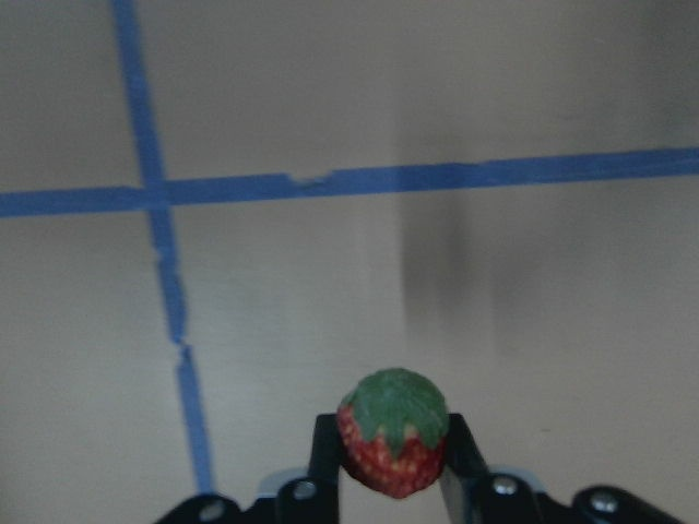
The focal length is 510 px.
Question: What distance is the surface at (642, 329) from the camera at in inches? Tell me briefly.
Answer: 7.9 inches or so.

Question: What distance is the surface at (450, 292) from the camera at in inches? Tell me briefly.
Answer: 8.0 inches or so.

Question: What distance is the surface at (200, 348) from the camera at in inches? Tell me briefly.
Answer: 8.5 inches or so.

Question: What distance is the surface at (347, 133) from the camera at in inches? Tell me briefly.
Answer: 7.5 inches or so.

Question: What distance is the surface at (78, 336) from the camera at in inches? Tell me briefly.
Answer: 8.6 inches or so.

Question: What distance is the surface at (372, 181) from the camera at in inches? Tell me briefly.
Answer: 7.7 inches or so.

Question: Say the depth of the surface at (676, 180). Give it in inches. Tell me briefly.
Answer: 7.4 inches.

